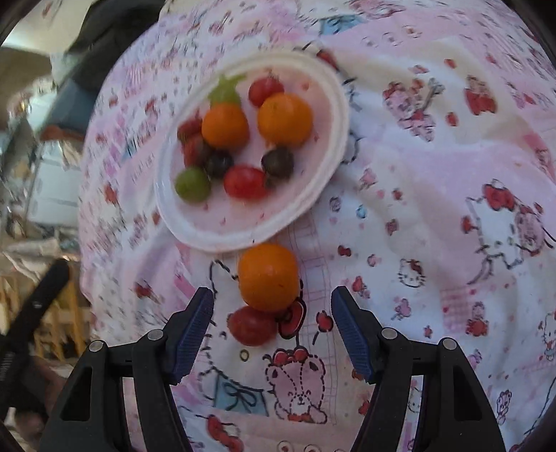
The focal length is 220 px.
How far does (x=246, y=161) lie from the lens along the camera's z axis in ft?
0.623

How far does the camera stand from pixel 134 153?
254 millimetres

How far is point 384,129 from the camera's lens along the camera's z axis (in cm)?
13.4

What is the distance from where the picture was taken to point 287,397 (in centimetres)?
12.3

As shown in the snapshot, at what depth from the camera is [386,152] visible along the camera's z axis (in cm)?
12.1

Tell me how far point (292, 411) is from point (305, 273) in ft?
0.343

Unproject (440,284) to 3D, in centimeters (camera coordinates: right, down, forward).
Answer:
(9.1, 3.2, 9.6)

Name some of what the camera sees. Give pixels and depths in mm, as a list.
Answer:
- white paper plate (328, 174): 129 mm
- stray round orange tangerine (268, 276): 125 mm

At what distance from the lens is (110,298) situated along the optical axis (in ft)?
0.769

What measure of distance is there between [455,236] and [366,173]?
2.64 inches

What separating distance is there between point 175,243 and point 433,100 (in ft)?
0.847

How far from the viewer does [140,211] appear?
0.250 m

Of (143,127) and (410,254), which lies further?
(143,127)

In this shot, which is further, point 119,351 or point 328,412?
point 328,412

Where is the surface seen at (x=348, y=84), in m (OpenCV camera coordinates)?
(0.058, -0.115, 0.147)

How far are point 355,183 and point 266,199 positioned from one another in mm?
70

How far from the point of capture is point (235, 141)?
17.7cm
